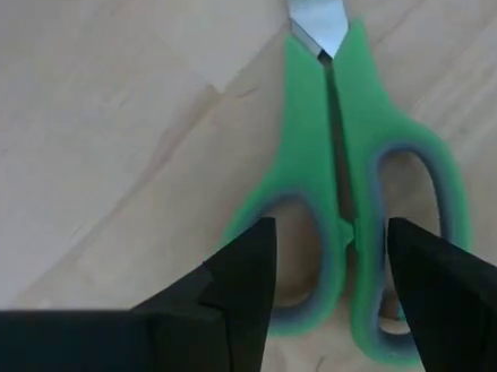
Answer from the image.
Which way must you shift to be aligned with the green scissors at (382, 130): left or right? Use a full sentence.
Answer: For alignment with the green scissors at (382, 130), the direction of travel is right.
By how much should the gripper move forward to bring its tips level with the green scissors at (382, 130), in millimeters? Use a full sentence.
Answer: The approach-axis offset between the TCP and the green scissors at (382, 130) is 5 mm.
